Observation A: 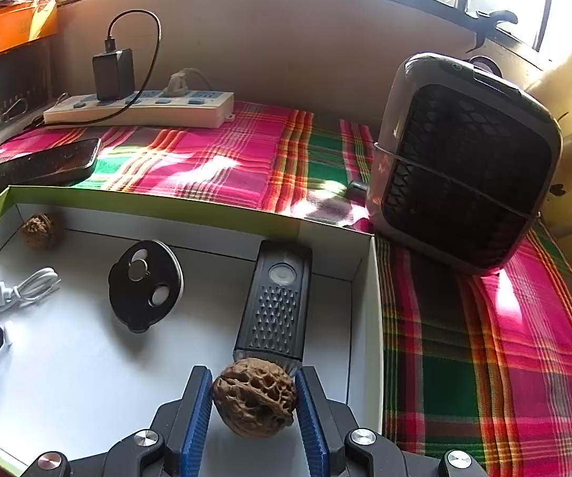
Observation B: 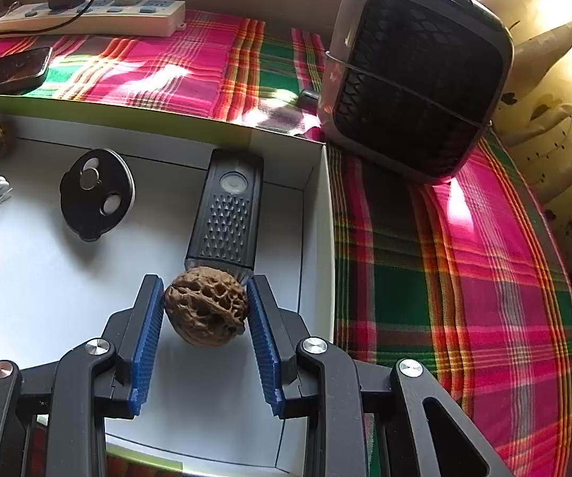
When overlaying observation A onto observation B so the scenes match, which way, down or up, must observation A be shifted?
Up.
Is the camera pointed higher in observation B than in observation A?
No.
